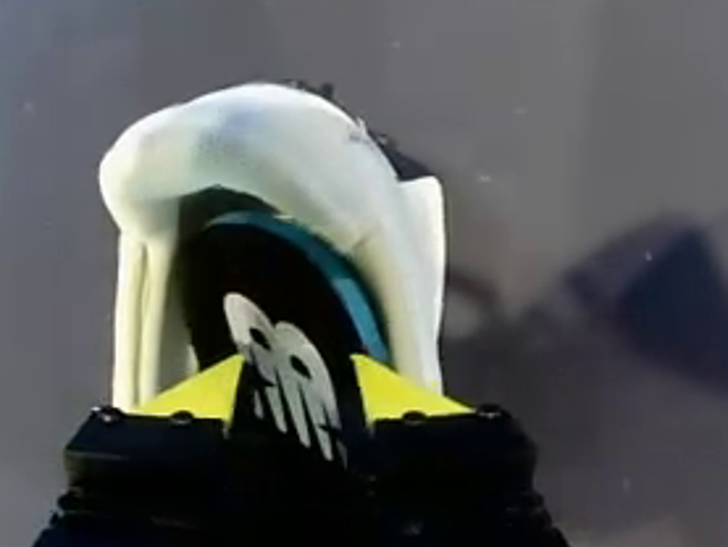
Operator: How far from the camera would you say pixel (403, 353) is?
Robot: The camera is 116 millimetres from pixel (403, 353).
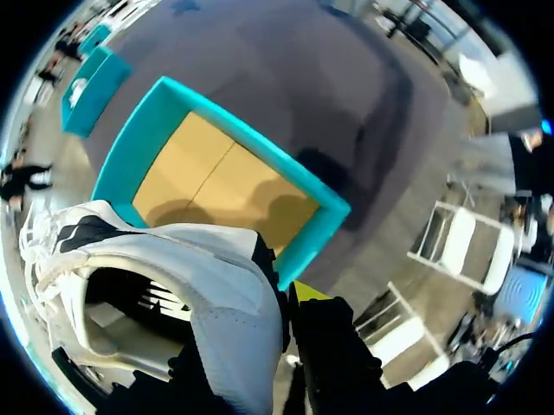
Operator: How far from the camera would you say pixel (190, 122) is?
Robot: The camera is 343 millimetres from pixel (190, 122).
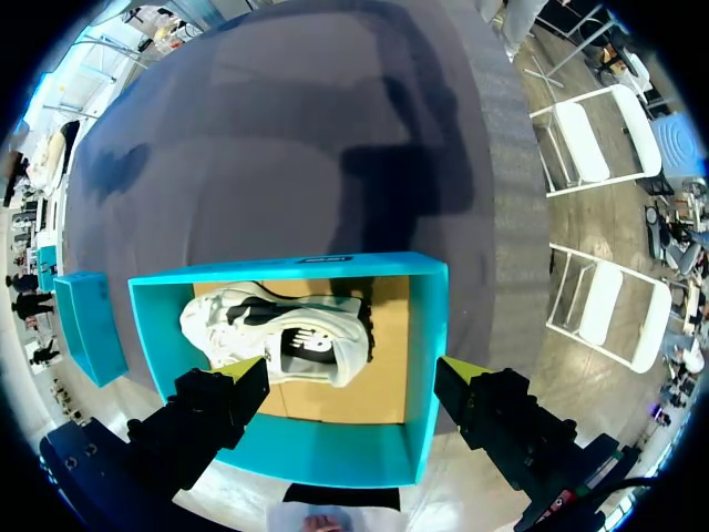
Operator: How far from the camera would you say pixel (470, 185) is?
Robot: The camera is 290 millimetres from pixel (470, 185).
